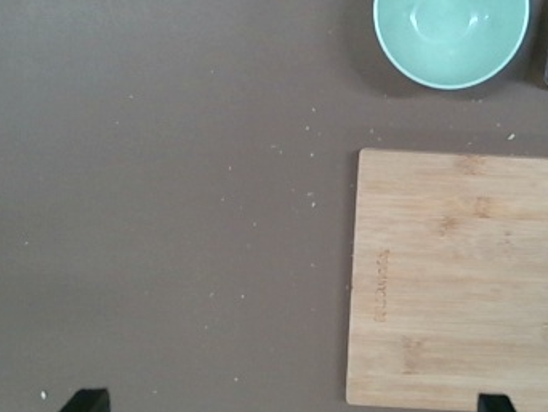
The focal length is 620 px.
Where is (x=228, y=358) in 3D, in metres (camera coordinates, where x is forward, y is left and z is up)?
(0.596, 0.041, -0.143)

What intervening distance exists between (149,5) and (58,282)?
0.268 meters

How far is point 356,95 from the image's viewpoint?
20.91 inches

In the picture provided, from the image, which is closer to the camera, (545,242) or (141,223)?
(545,242)

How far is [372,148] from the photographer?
1.766 ft

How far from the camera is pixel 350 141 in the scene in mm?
540

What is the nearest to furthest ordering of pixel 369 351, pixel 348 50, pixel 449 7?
pixel 449 7 < pixel 348 50 < pixel 369 351

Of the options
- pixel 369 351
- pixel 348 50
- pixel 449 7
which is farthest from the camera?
pixel 369 351

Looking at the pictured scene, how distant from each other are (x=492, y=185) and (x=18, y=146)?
1.385 ft

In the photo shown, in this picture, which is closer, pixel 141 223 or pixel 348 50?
pixel 348 50

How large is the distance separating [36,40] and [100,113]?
0.270 ft

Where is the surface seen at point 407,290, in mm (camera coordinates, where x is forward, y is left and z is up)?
(548, -120, -76)

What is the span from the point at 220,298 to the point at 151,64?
0.219m

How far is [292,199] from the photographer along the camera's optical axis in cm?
55.7

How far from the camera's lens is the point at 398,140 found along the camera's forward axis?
0.534 metres

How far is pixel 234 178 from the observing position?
0.560 m

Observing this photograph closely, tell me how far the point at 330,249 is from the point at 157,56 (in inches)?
8.95

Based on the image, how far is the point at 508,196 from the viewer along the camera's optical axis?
519 millimetres

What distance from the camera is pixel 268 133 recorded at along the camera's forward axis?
0.548 meters

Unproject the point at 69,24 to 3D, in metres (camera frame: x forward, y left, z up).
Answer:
(0.551, 0.176, 0.157)

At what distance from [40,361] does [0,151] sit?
202 millimetres

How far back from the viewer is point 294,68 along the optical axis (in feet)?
1.750
